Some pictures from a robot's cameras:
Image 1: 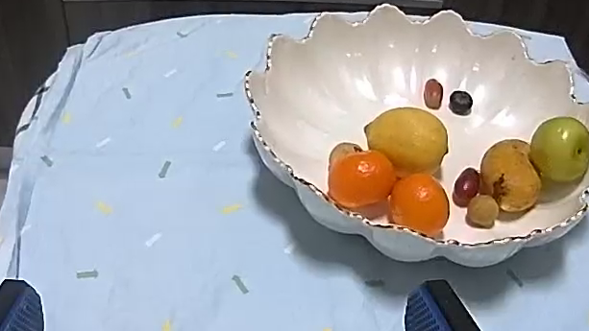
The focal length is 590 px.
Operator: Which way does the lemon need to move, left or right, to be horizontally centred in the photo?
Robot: left
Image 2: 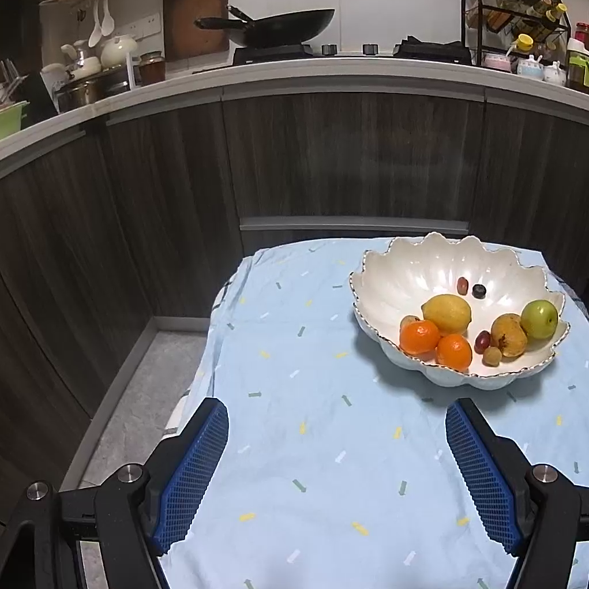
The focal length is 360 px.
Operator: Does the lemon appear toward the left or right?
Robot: right
